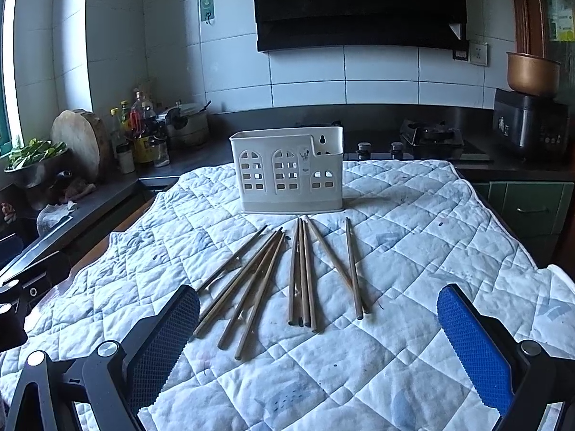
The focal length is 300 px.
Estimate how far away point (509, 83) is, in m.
0.870
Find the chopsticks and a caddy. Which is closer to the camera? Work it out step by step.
Chopsticks: pixel (264, 288), depth ≈ 34.4 cm
Caddy: pixel (290, 171), depth ≈ 49.6 cm
Compare the depths: 34.4 < 49.6
Closer to the camera: chopsticks
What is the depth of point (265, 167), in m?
0.497
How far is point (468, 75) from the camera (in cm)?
111.3
